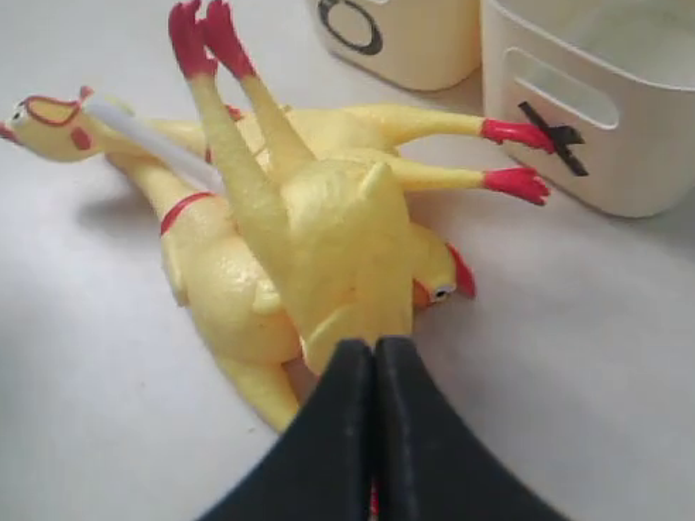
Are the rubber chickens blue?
No, they are yellow with red details.

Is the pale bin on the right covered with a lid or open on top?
Open on top

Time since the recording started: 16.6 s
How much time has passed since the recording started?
16.6 s

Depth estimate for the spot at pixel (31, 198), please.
54.1 centimetres

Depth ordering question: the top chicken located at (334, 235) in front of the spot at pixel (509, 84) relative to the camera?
Yep

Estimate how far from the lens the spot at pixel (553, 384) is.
42.8 centimetres

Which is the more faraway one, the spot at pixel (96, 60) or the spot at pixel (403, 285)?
The spot at pixel (96, 60)

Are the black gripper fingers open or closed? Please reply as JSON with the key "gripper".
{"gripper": "closed"}

